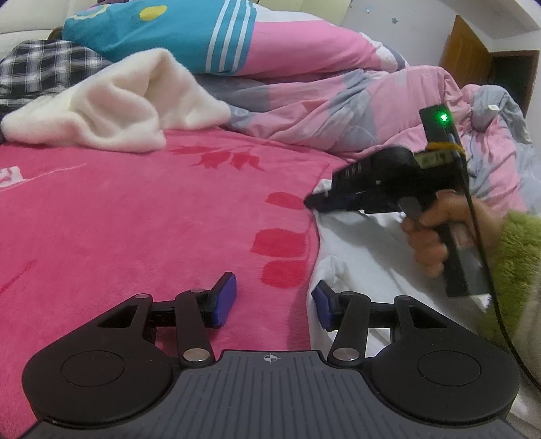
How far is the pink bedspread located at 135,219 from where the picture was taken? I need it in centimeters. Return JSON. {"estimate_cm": 17.4}
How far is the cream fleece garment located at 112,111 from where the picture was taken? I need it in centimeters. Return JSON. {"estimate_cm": 24.7}
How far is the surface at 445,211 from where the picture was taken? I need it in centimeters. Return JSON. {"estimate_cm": 18.3}
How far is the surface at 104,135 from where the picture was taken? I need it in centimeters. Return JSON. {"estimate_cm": 25.4}
